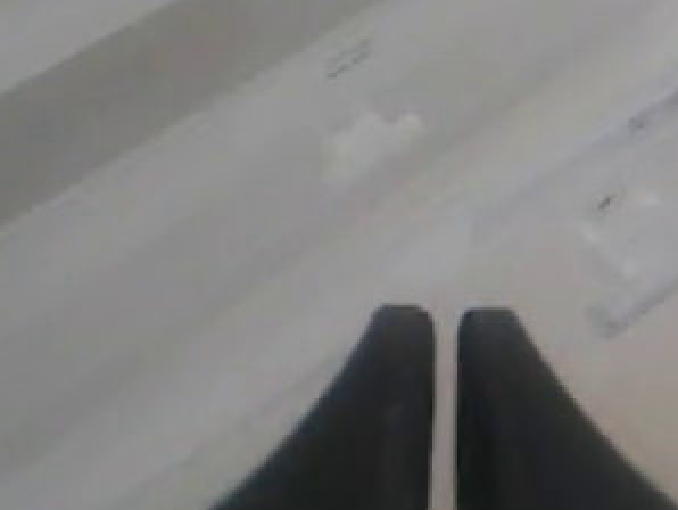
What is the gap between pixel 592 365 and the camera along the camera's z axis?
0.279 metres

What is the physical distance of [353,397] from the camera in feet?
0.314

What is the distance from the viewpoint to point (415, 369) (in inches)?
3.90

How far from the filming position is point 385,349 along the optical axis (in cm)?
10.7

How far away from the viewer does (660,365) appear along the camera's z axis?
10.93 inches
